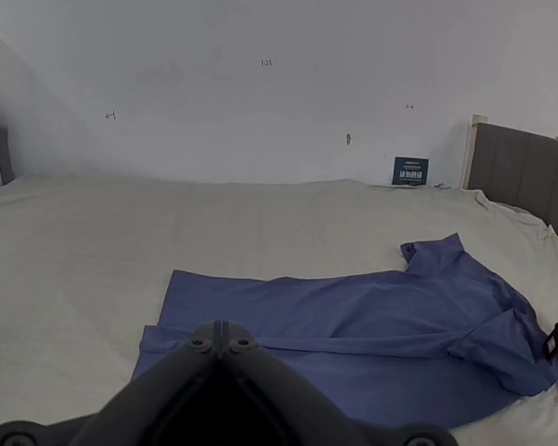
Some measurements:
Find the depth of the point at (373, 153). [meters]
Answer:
Approximately 1.180 meters.
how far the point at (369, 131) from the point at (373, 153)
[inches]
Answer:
Approximately 3.6 inches.
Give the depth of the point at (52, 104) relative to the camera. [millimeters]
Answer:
Approximately 953 millimeters.
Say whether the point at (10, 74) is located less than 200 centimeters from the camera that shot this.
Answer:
Yes.
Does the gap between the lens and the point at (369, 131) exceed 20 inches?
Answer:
Yes.
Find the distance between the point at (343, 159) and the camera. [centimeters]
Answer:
Approximately 117.9 centimeters.
